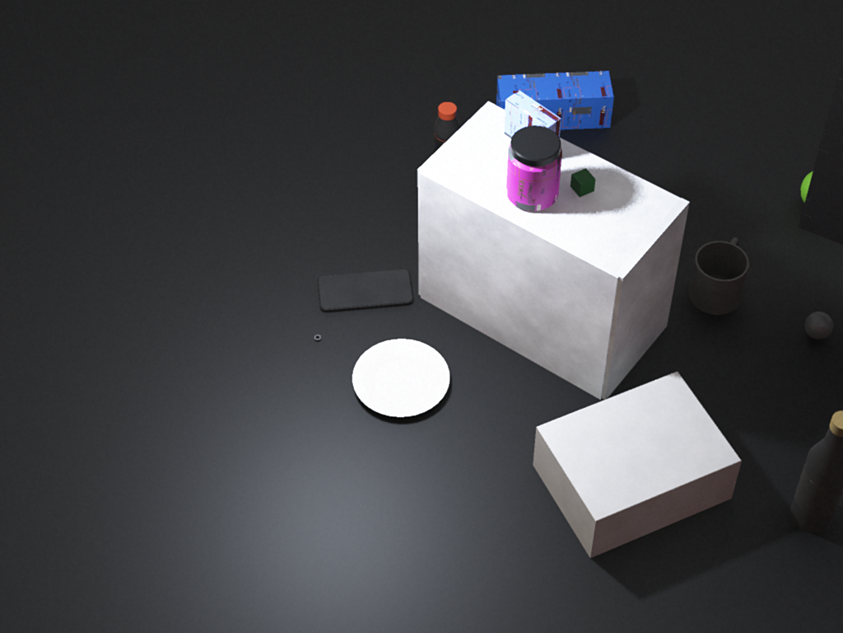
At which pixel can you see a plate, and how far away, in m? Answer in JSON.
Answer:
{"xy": [401, 377], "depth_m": 2.440}

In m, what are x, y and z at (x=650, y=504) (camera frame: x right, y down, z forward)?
(0.314, 0.257, 2.204)

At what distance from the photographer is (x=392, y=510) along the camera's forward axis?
229.5 centimetres

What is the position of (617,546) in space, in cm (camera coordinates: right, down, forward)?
(27.4, 32.3, 225.5)

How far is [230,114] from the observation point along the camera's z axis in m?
2.810

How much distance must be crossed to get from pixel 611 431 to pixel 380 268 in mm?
521

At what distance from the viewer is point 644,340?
8.000 feet

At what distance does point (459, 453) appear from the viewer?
235.7 cm

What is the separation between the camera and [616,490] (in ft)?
7.218

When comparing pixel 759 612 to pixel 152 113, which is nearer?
pixel 759 612

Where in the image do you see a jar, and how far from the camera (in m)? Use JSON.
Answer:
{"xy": [533, 168], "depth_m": 2.211}

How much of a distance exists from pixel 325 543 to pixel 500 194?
55.3cm

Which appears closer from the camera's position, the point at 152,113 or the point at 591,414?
the point at 591,414

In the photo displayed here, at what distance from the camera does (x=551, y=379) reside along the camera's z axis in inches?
96.15

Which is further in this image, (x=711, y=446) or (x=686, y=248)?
(x=686, y=248)

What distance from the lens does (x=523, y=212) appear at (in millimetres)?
2279

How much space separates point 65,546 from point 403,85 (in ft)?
3.461

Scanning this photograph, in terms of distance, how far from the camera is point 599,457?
2.234 meters

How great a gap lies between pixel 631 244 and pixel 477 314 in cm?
32.7
